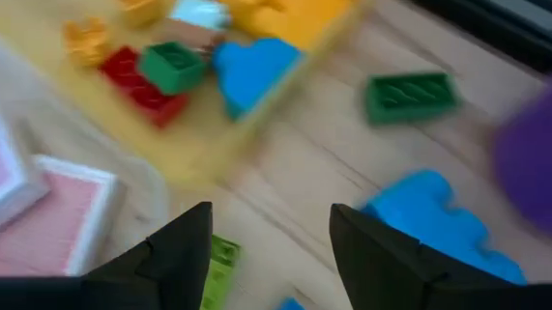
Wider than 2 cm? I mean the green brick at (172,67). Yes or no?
yes
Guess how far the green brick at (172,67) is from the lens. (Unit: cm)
21.5 cm
